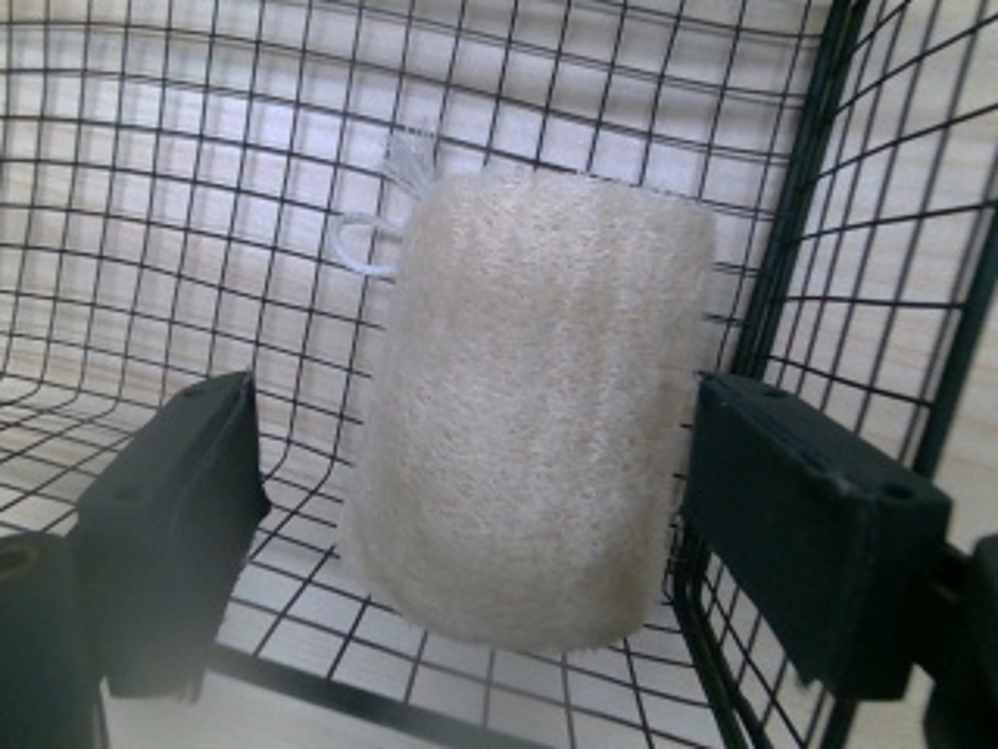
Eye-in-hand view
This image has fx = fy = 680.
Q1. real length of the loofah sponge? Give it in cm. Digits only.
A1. 7.8

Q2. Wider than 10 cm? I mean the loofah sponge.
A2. No

